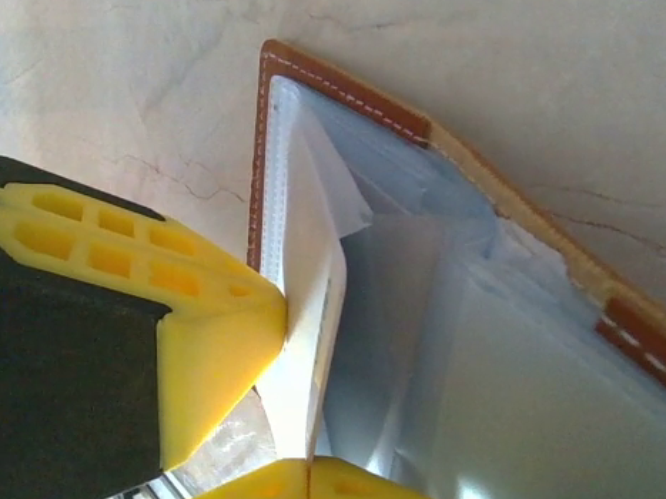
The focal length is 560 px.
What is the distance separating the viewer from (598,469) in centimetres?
8.0

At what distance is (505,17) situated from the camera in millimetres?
88

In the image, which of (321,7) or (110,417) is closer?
(110,417)

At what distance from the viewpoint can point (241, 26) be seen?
0.136m

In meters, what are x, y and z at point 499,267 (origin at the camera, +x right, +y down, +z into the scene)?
(0.027, 0.003, 0.091)

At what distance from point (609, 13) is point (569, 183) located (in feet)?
0.076

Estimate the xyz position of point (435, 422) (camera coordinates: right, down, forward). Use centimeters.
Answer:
(1.9, 3.3, 10.5)

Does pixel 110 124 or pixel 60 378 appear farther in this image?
pixel 110 124

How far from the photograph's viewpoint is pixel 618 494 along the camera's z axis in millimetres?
78

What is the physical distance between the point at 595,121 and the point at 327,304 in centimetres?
5.7

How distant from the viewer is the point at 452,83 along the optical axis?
0.319 feet

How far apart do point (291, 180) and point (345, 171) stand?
0.018 meters

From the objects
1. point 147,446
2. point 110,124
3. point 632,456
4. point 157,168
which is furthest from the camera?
point 110,124

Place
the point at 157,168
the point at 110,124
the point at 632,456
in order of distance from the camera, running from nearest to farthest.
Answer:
the point at 632,456
the point at 157,168
the point at 110,124

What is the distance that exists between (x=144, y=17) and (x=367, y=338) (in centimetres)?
12.2

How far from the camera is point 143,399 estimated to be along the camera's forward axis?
9.5 centimetres

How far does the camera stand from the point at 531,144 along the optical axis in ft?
0.294

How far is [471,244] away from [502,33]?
0.033m

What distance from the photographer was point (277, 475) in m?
0.080

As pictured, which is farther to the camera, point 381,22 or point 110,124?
point 110,124

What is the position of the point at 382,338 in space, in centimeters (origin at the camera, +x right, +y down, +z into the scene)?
(1.0, 1.8, 11.3)

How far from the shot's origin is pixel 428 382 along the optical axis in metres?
0.105

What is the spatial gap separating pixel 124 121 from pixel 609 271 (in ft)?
0.561
